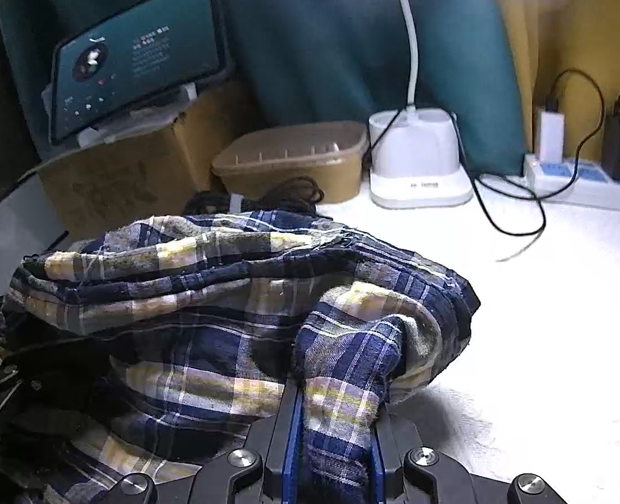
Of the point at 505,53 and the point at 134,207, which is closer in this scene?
the point at 505,53

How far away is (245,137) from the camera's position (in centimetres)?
42.4

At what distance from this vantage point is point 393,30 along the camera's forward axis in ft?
0.949

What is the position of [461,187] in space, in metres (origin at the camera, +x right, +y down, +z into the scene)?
(0.147, -0.067, 0.319)

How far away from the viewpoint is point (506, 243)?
25.3 cm

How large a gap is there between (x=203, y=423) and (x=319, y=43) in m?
0.372

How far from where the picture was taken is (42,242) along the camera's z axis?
19.00 inches

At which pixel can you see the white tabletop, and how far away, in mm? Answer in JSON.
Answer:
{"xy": [618, 357], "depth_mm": 142}

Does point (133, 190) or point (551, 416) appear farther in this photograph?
point (133, 190)

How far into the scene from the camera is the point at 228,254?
0.121 meters

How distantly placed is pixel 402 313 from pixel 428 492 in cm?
5.6

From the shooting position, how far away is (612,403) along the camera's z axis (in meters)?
0.122

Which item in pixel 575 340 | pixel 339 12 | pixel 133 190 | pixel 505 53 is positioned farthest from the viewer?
pixel 133 190

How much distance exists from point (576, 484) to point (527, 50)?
34.3 centimetres

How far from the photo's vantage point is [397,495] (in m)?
0.063

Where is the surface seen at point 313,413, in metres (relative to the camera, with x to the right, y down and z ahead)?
(0.001, 0.045, 0.091)

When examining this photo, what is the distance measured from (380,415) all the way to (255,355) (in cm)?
5.3

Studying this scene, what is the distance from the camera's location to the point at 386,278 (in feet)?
0.368
